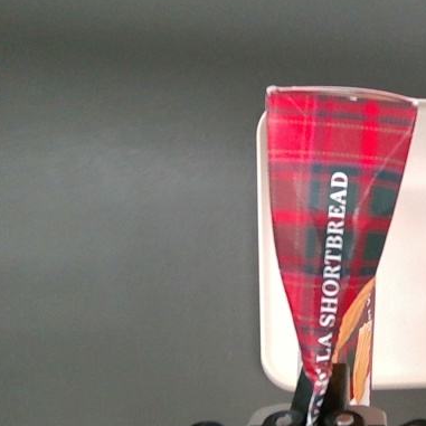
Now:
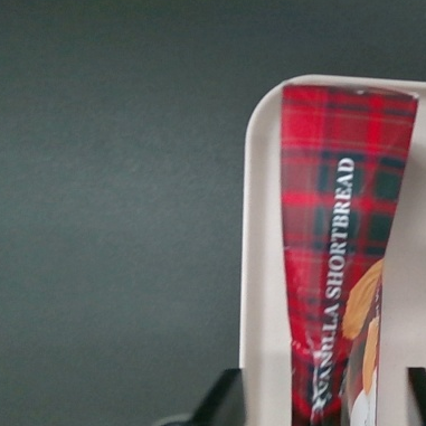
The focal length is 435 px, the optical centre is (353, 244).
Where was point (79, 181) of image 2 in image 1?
[158, 162]
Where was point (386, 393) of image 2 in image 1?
hidden
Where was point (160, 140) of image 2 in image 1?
[204, 135]
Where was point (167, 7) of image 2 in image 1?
[205, 58]
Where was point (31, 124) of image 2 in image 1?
[129, 130]
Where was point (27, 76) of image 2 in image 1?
[126, 102]
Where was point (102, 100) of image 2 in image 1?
[169, 113]
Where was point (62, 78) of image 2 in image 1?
[146, 102]
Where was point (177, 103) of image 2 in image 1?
[213, 113]
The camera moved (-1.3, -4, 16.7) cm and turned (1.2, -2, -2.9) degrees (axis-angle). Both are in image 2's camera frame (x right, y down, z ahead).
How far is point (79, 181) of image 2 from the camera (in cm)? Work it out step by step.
Match in image 1: (158, 162)
Lens distortion: small
With the camera's turn undone = (158, 162) rotated by (-1.2, 2, 2.9) degrees = (181, 163)
Parallax in x = 181 - 79 = 102 px
Pixels from centre = 181 - 353 = -172 px
Depth = (focal length * move right - pixels from centre * move ahead) / parallax = (435 * (-1.3) - (-172) * 16.7) / 102 = (-565.5 - (-2872.4)) / 102 = 2306.9 / 102 = 22.6 cm
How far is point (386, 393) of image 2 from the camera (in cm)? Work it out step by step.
Match in image 1: hidden, so can't triangulate
Depth ≈ 23.8 cm
